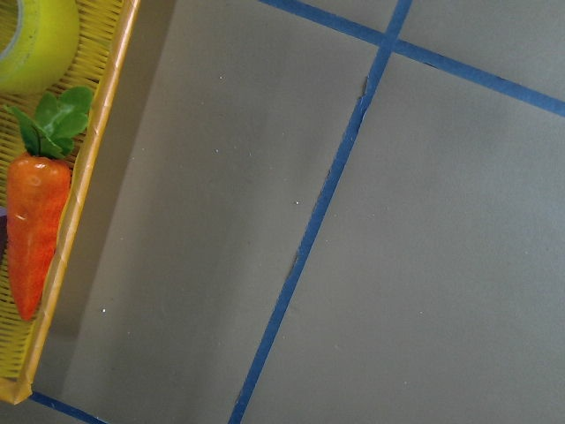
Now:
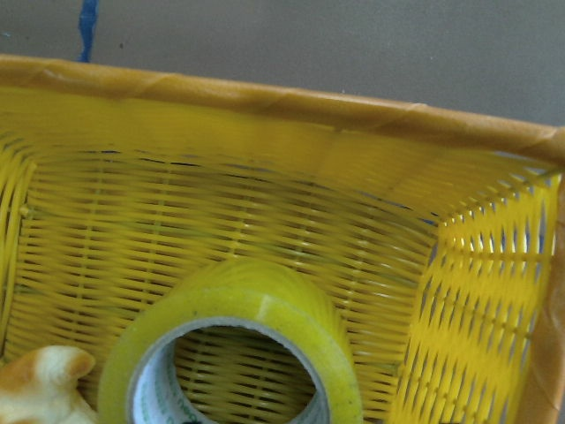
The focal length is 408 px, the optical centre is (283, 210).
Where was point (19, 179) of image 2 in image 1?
out of view
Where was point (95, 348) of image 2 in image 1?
out of view
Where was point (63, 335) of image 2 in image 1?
out of view
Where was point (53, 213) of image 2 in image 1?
out of view
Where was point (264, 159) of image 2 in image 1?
out of view
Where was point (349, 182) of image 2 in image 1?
out of view
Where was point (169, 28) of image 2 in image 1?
out of view
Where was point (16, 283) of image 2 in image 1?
out of view
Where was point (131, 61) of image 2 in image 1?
out of view
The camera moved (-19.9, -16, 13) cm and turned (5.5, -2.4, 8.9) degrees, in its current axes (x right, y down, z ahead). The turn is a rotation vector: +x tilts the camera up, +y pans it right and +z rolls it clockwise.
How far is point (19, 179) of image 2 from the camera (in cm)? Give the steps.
Same point in image 1: out of view, so can't triangulate
Estimated depth ≈ 21.6 cm
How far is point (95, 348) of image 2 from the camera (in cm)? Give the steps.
Same point in image 1: out of view, so can't triangulate
Estimated depth ≈ 22.3 cm
